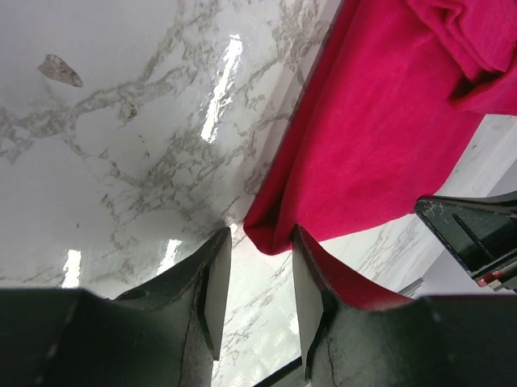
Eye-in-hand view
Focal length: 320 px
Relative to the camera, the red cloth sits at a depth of 156mm.
